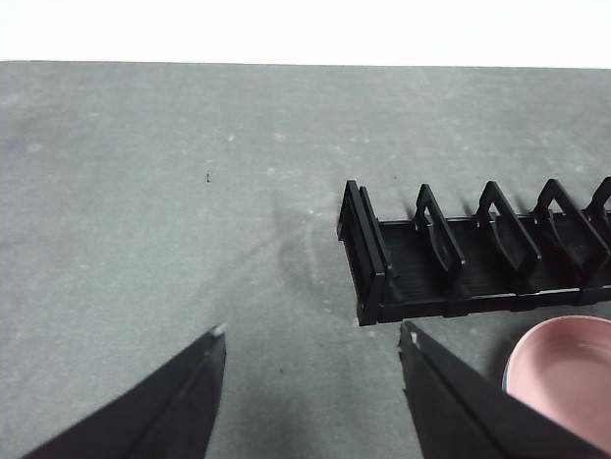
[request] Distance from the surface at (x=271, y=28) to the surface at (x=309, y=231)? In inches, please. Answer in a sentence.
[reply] The direct distance between the surface at (x=309, y=231) and the surface at (x=271, y=28) works out to 14.8 inches.
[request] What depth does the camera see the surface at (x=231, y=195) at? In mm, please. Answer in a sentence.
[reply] From where the picture was taken, the surface at (x=231, y=195) is about 523 millimeters away.
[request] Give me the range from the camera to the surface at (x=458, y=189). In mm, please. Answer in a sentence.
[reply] The surface at (x=458, y=189) has a depth from the camera of 561 millimeters.
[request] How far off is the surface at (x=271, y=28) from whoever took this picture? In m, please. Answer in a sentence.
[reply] The depth of the surface at (x=271, y=28) is 0.693 meters.
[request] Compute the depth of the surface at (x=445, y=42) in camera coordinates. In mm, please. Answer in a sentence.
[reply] The distance from the camera to the surface at (x=445, y=42) is 747 millimeters.
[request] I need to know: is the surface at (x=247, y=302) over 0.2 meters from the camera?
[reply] Yes.
